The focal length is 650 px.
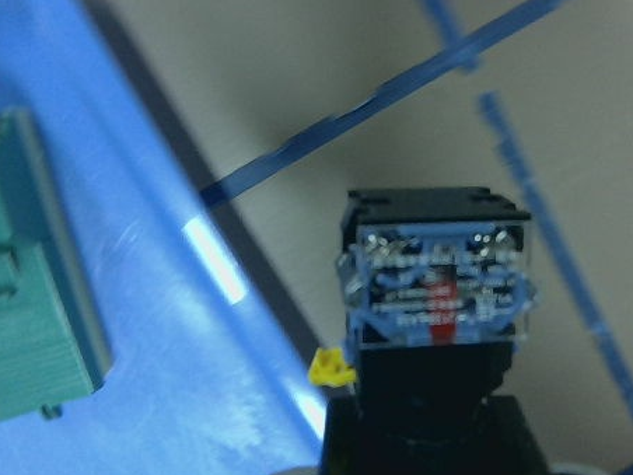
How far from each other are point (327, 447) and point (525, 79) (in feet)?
0.704

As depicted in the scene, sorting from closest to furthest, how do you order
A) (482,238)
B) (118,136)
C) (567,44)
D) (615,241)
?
(482,238), (118,136), (567,44), (615,241)

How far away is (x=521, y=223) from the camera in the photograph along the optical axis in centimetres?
11.9

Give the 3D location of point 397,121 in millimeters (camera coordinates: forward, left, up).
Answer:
(292, -37, 53)

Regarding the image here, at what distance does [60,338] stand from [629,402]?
273 millimetres

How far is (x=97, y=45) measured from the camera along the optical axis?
25.3cm

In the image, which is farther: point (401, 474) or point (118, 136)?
point (118, 136)

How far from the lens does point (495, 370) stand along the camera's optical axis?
0.125 m

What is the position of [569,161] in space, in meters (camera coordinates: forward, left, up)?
(0.299, -0.120, 0.036)

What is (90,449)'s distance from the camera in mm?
319

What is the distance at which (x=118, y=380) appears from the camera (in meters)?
0.311

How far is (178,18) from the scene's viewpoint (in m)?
0.279

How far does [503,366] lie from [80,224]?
221mm

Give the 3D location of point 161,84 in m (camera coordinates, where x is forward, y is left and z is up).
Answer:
(0.285, 0.067, 0.066)

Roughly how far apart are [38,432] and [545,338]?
24.5 cm

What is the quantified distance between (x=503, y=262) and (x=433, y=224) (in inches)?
0.59

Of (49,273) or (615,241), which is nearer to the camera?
(49,273)

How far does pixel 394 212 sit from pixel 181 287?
0.195m

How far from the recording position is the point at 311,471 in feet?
0.441

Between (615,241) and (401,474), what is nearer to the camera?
(401,474)

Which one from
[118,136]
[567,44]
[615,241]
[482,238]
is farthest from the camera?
[615,241]

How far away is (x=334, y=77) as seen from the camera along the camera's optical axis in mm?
287

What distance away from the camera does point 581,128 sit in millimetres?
296
